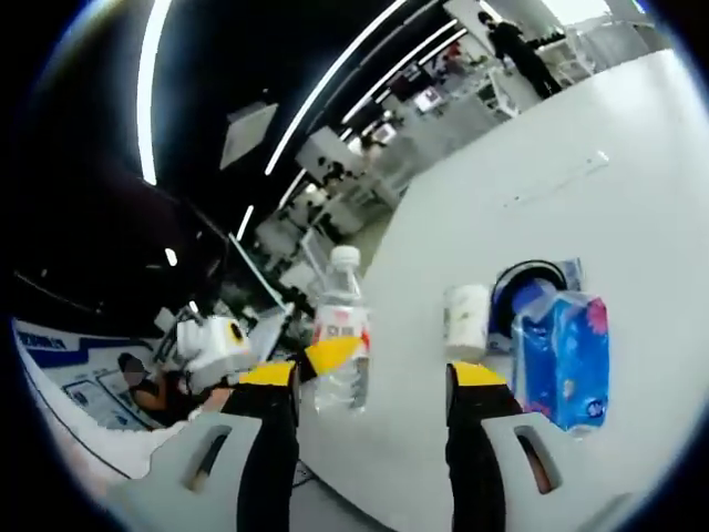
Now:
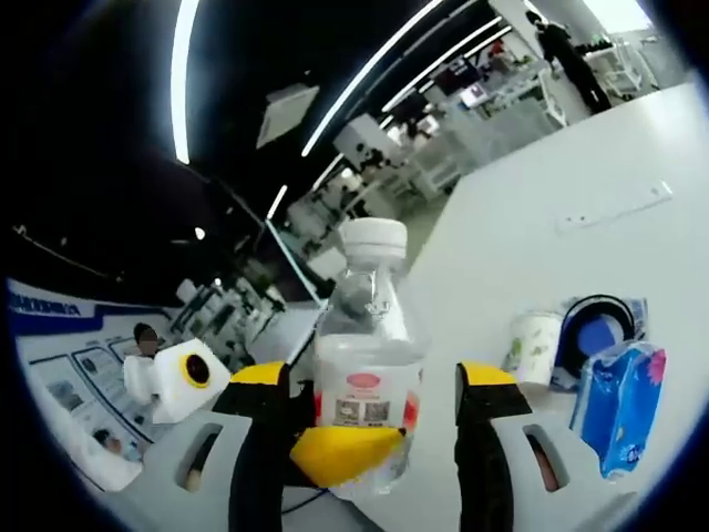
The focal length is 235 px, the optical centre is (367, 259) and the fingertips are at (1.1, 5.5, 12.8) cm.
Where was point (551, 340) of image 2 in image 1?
[479, 306]
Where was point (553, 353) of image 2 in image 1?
[484, 318]
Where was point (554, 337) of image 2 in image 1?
[483, 303]
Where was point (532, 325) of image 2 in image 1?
[458, 293]
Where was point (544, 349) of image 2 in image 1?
[472, 314]
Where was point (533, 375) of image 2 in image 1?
[464, 339]
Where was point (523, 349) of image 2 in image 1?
[451, 317]
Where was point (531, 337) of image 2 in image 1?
[458, 304]
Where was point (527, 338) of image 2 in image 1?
[455, 306]
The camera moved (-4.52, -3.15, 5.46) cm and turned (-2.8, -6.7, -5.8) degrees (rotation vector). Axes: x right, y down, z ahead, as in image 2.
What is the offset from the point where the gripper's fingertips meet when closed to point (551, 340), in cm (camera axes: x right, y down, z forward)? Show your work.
Same point in image 1: (479, 306)
Lens distortion: too large to triangulate
Depth ≈ 18.9 cm
Right of the camera ≈ 20.4 cm
Down from the camera ≈ 9.0 cm
From the fingertips = (right, down, depth) − fingertips = (20.4, 9.0, 18.9) − (1.1, 5.5, 12.8) = (19.3, 3.5, 6.1) cm
Between the fingers? no
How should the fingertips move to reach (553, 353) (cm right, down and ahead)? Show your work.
Same point in image 1: (484, 318)
Lens distortion: too large to triangulate
Depth ≈ 18.4 cm
Right of the camera ≈ 20.7 cm
Down from the camera ≈ 10.4 cm
From the fingertips = (right, down, depth) − fingertips = (20.7, 10.4, 18.4) − (1.1, 5.5, 12.8) = (19.6, 4.9, 5.6) cm
Between the fingers? no
